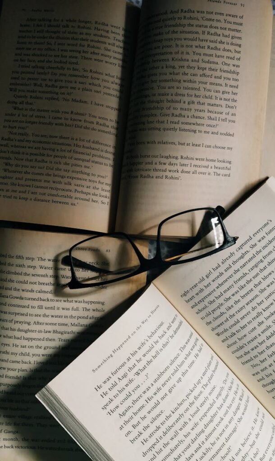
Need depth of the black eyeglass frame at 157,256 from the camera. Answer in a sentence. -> The black eyeglass frame at 157,256 appears at a camera distance of 0.423 m.
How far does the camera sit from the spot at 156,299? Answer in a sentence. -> The depth of the spot at 156,299 is 0.426 m.
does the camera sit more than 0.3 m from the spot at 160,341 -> yes
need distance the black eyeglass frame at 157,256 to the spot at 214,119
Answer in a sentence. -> The direct distance between the black eyeglass frame at 157,256 and the spot at 214,119 works out to 0.118 m.
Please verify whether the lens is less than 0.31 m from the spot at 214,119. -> no
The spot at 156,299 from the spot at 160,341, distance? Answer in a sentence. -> A straight line from the spot at 156,299 to the spot at 160,341 would be 0.034 m long.
